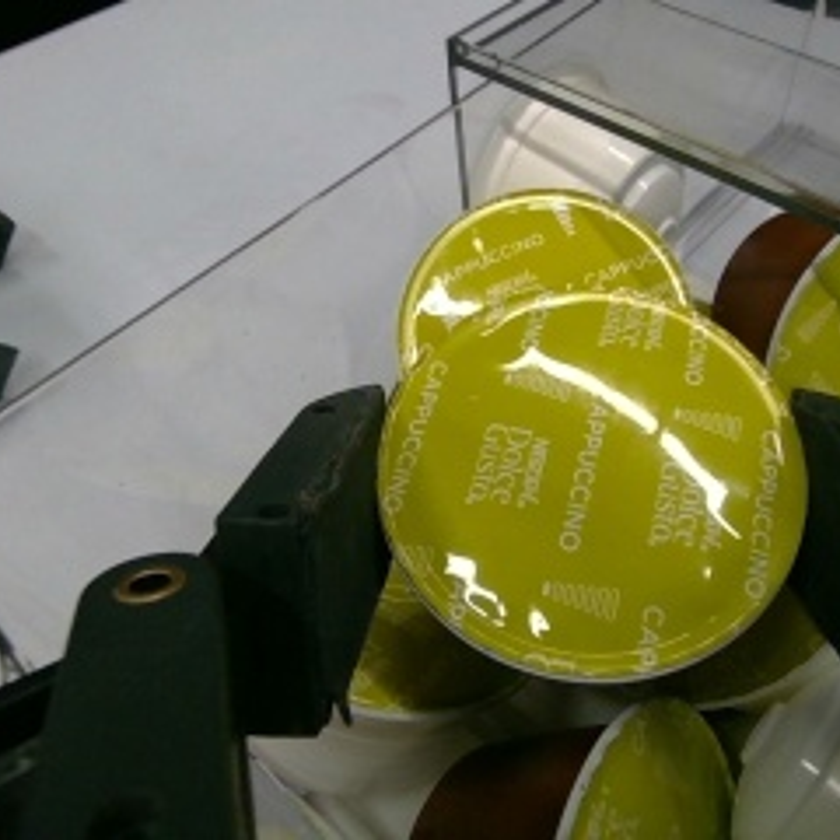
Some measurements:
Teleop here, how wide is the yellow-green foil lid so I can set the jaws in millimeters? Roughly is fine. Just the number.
45
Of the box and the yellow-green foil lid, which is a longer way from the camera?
box
